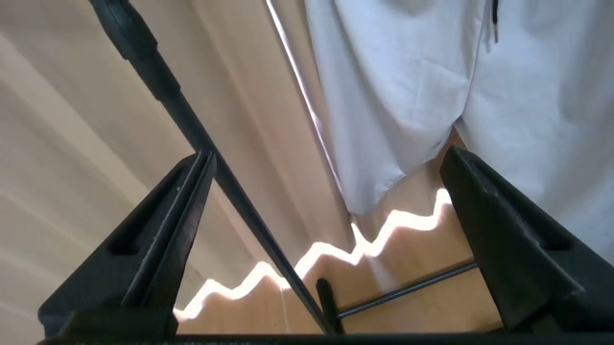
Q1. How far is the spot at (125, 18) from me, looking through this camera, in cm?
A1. Estimated at 24.0cm.

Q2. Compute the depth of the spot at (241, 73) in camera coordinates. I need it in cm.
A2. I'd say 52.5cm.

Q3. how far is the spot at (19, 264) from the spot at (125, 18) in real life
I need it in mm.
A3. That's roughly 752mm.

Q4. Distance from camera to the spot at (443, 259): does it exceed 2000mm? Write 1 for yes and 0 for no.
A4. 0

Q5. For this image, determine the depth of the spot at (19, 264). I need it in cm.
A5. About 69.8cm.

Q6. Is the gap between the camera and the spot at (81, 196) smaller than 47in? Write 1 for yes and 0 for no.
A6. 1

